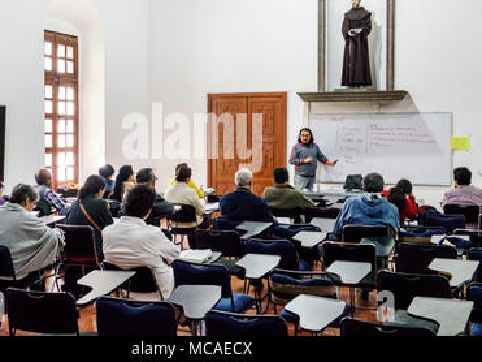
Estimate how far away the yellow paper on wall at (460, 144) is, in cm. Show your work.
Endpoints: (450, 143), (470, 143)
True size ~ 30.3 cm
Size in the image = 470 - 450 = 20 px
Focal length ~ 560 px
Distance from the camera = focal length * true size / size in the image = 560 * 30.3 / 20 = 848.4 cm
